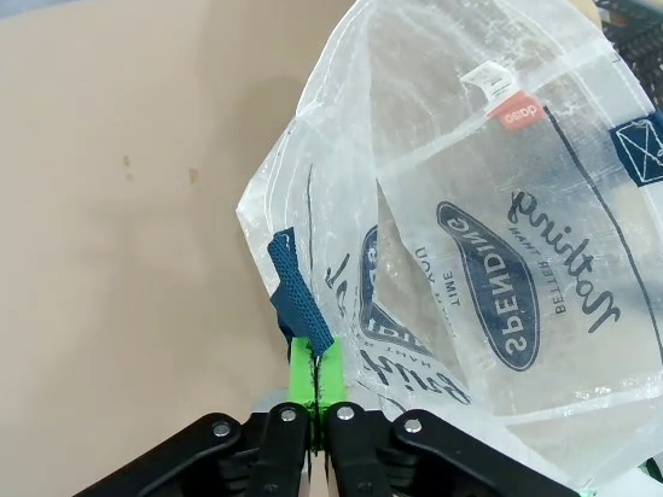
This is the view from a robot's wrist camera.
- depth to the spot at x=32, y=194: 12.5 in
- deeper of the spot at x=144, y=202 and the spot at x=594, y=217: the spot at x=144, y=202
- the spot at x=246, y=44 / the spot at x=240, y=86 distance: 1.7 in
